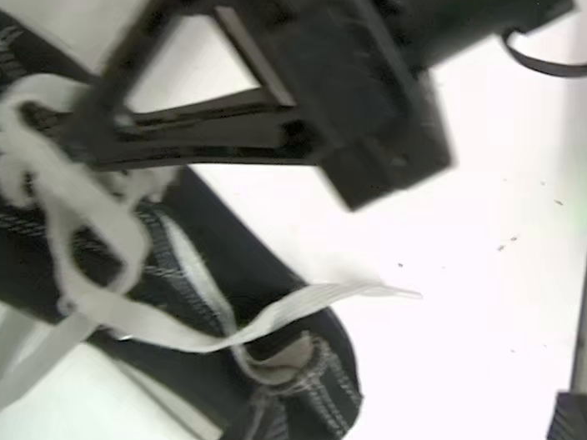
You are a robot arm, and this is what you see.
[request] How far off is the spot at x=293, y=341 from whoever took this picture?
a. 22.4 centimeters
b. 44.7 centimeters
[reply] a
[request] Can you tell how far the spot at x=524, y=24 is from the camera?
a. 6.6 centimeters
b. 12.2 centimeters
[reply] b
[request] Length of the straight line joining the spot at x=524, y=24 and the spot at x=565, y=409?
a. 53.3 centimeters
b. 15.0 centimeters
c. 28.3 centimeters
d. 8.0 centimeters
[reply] d
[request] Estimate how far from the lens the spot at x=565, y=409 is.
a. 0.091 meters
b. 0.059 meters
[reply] a
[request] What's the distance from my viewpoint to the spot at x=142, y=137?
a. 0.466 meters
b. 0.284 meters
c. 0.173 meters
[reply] c
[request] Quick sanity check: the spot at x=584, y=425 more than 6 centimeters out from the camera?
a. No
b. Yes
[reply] b
